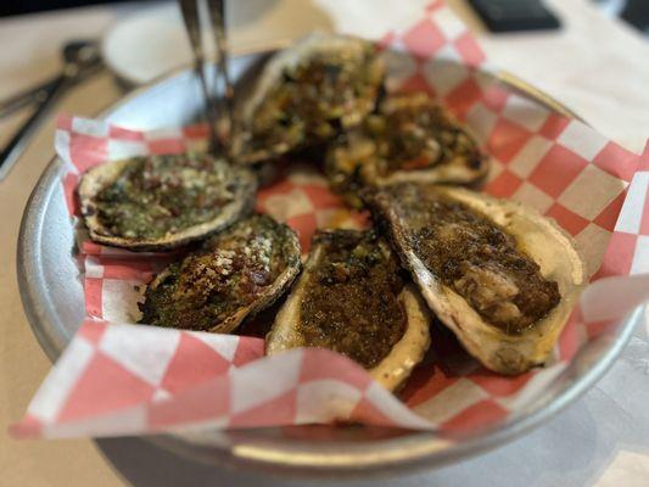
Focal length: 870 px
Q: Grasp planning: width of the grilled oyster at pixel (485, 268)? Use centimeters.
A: 6.6 cm
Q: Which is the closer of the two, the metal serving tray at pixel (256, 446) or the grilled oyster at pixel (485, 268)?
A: The metal serving tray
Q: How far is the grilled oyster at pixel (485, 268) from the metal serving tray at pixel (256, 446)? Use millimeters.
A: 137 mm
